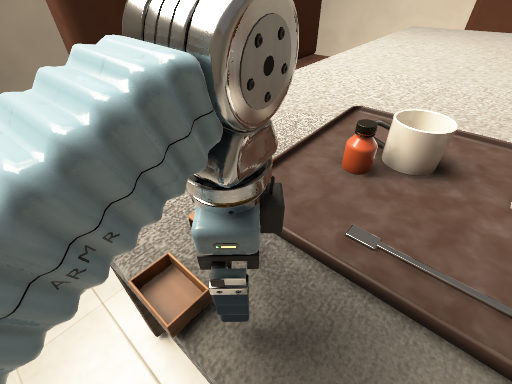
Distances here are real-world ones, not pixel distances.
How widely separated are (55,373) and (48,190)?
117.7 centimetres

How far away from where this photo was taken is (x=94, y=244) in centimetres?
10.0

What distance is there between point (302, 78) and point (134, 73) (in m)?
1.001

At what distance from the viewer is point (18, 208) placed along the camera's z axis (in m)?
0.076

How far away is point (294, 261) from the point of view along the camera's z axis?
0.351 meters

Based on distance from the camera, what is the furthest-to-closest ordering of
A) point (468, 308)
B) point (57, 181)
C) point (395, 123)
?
point (395, 123) > point (468, 308) > point (57, 181)

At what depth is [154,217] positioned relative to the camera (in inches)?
4.59

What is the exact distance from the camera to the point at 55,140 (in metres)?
0.079

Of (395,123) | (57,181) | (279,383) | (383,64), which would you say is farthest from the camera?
(383,64)

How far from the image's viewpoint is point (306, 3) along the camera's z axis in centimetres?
183.4

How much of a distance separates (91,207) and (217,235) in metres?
0.098

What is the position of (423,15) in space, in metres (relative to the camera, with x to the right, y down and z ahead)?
(1.420, -1.496, 2.206)

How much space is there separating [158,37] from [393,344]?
331 mm

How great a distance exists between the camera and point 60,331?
3.217ft

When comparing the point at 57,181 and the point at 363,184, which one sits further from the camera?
the point at 363,184

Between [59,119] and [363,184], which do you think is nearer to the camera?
[59,119]

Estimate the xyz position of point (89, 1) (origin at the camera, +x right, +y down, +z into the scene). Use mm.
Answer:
(-604, -691, 944)

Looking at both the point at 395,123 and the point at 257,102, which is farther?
the point at 395,123

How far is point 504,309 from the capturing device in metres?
0.280

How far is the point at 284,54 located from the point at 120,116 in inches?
3.55

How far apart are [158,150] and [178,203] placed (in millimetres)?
357

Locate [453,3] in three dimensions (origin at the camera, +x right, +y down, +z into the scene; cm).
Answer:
(155.8, -148.7, 205.3)

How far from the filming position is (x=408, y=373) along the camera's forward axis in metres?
0.250
